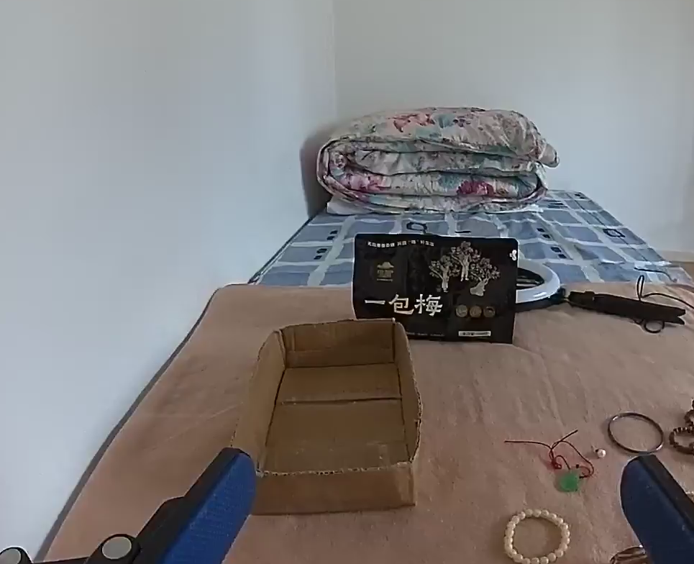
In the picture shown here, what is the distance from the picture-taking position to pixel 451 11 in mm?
1526

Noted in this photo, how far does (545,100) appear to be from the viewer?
5.224ft

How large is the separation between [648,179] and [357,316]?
5.590ft

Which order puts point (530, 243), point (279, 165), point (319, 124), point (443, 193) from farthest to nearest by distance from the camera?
point (319, 124) > point (443, 193) > point (279, 165) > point (530, 243)

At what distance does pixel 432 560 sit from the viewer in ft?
1.00

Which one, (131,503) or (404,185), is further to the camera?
(404,185)

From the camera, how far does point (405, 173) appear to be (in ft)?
4.40

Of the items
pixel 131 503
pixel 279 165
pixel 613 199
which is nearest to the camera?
pixel 131 503

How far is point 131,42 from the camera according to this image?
504 mm

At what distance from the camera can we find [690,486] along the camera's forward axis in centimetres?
30.7

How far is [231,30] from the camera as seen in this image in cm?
80.0

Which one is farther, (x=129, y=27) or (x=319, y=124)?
(x=319, y=124)

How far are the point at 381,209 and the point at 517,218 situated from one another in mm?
422

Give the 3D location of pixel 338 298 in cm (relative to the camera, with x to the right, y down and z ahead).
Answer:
(-1.5, 2.9, 78.2)

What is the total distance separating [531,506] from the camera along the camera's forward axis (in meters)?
0.34

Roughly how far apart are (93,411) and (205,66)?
1.970ft

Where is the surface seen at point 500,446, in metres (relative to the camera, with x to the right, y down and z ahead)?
(0.155, 0.170, 0.417)

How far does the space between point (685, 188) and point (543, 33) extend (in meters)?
0.97

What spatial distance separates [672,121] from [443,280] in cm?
170.1

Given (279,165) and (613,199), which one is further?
(613,199)

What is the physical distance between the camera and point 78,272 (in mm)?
469

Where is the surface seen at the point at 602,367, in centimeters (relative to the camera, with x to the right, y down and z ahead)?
(34.3, 11.2, 52.2)

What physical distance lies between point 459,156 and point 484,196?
5.84 inches
